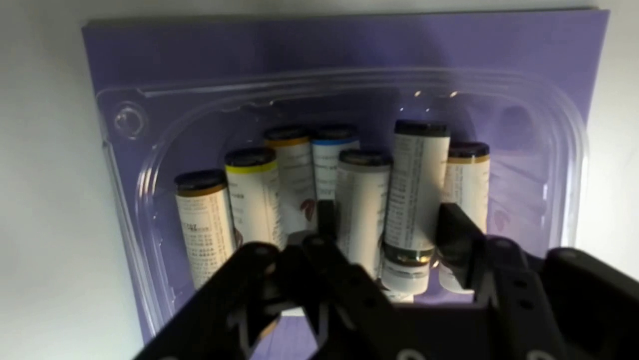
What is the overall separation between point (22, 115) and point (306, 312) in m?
0.206

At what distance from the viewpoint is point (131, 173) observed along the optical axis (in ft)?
0.707

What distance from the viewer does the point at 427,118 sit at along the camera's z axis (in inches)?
7.54

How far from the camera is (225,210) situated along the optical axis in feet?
0.563

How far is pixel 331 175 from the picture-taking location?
170 millimetres

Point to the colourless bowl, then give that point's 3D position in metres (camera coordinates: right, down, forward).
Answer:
[571,175], at (0.133, -0.003, 0.195)

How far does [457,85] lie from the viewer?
0.609 feet

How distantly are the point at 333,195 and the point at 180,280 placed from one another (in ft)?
0.418

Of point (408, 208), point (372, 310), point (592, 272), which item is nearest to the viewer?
point (372, 310)

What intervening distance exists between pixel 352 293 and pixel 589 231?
0.589 ft

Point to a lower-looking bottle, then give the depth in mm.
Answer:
[362, 212], 161 mm

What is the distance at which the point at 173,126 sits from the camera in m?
0.205

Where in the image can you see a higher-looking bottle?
[415,194]

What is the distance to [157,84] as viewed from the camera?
199 millimetres

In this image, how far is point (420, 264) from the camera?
16.6 centimetres

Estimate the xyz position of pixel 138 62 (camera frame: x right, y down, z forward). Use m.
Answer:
(-0.098, -0.064, 0.197)

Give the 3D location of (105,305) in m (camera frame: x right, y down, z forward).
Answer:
(-0.145, 0.083, 0.246)

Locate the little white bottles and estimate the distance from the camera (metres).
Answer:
(253, 205), 0.165 metres

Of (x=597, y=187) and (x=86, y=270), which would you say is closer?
(x=597, y=187)

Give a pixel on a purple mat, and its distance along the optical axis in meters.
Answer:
[350, 42], 0.185 meters

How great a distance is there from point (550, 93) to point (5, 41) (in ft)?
0.946

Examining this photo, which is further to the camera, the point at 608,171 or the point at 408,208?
the point at 608,171
